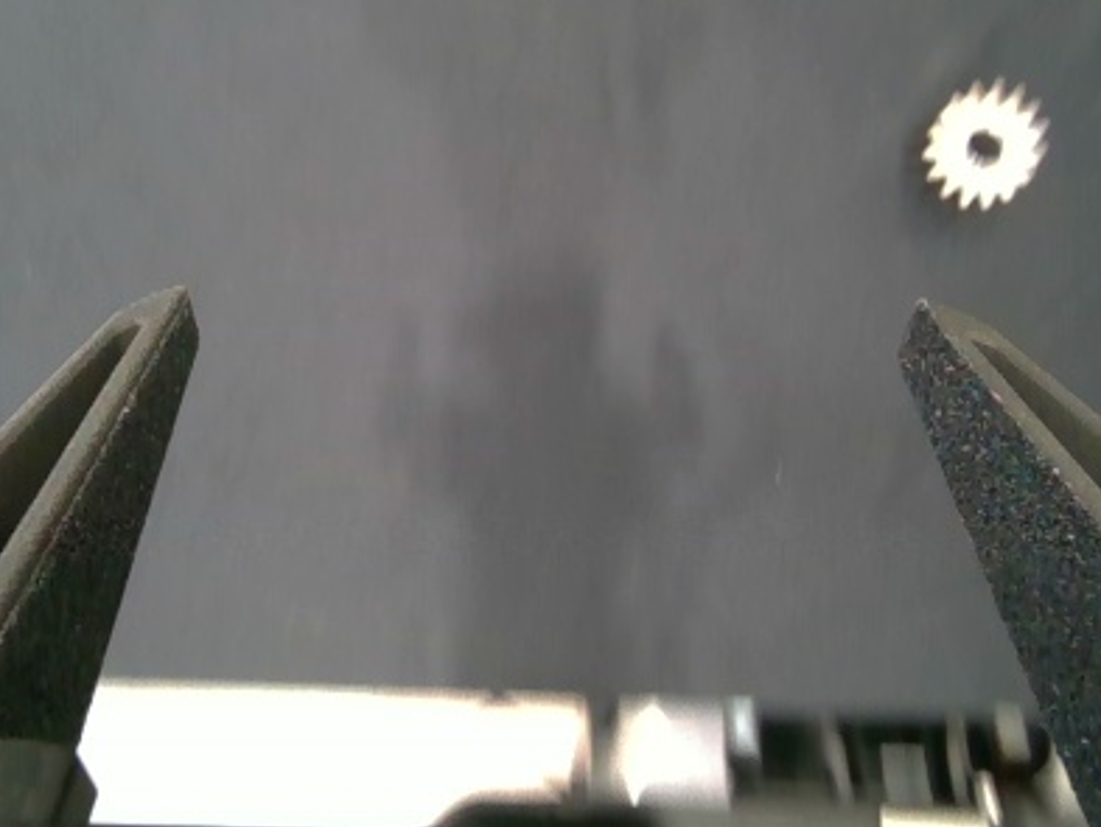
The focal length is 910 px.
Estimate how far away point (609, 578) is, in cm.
39.6
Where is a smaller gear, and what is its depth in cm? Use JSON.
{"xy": [987, 135], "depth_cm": 34.8}
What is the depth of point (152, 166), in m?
0.393
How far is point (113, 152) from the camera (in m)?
0.394
